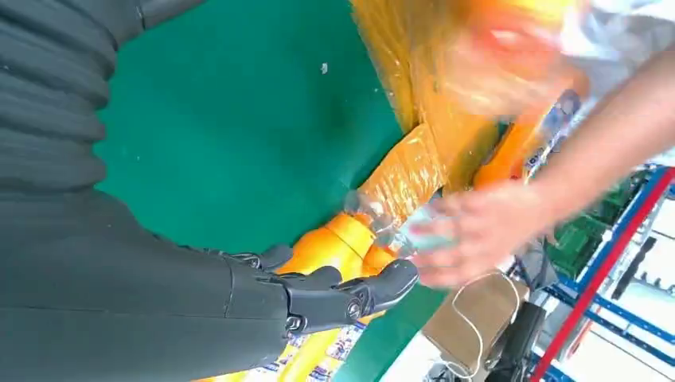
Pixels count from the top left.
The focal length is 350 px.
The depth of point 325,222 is 15 inches.
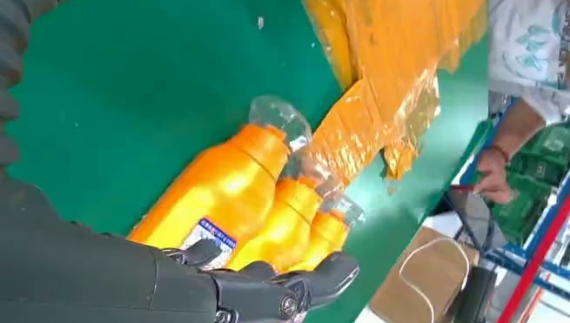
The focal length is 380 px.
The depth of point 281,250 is 14 inches.
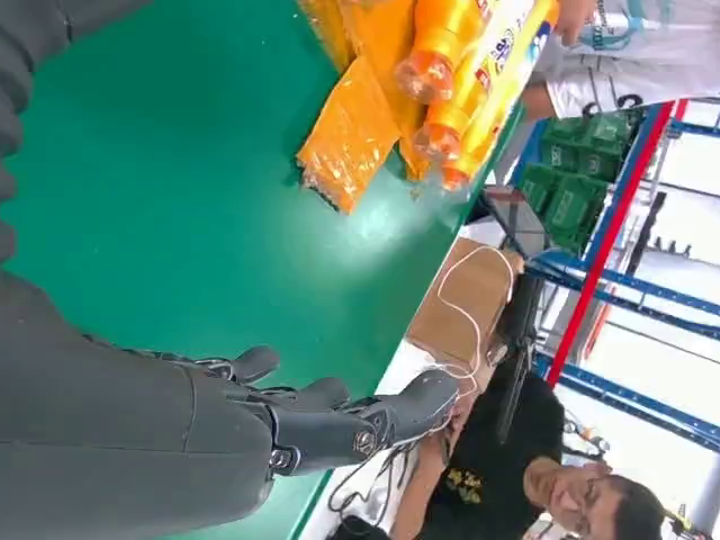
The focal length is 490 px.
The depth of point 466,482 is 49 inches.
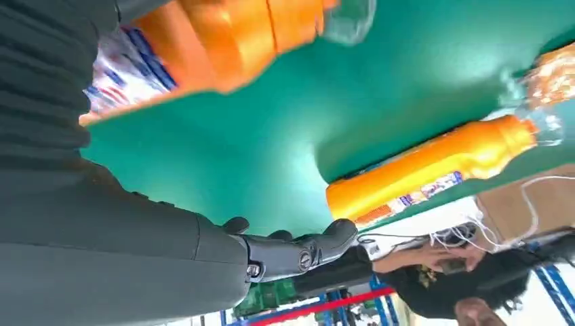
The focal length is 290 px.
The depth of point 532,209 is 25 inches.
